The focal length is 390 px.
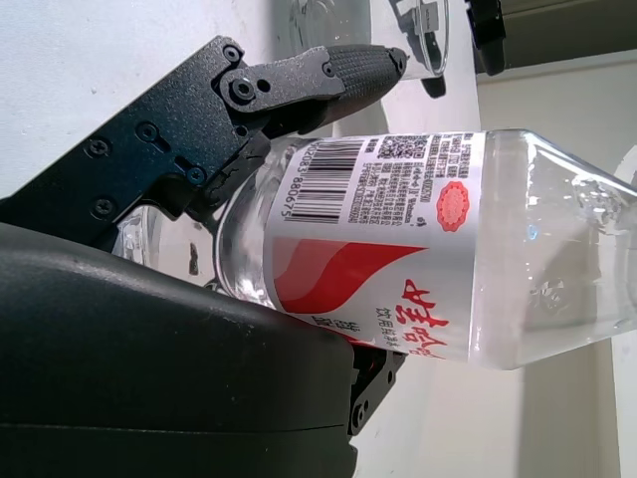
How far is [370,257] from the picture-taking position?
0.080 m

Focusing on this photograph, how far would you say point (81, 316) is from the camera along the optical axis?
0.049m

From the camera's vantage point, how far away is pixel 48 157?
133mm

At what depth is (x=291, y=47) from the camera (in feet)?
0.797

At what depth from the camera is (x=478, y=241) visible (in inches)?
2.94

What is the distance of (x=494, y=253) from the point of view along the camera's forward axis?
75 millimetres

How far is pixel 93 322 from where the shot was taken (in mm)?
50

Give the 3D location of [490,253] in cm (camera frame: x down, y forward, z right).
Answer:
(0.3, 7.5, 3.1)

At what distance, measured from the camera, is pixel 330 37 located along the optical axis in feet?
0.811

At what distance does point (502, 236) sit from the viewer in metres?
0.075
